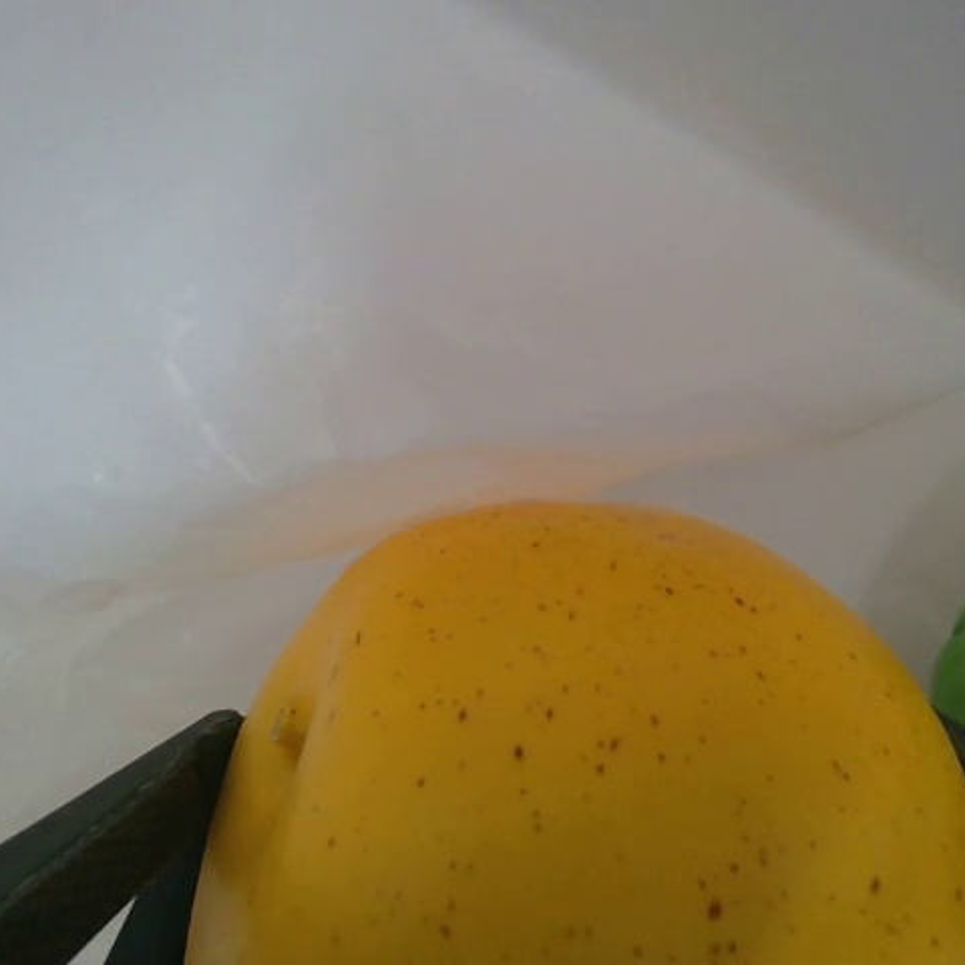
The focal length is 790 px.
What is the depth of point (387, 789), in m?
0.06
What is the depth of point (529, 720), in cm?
6.6
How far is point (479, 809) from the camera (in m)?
0.06
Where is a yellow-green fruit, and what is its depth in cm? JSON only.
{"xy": [561, 732], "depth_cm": 6.5}
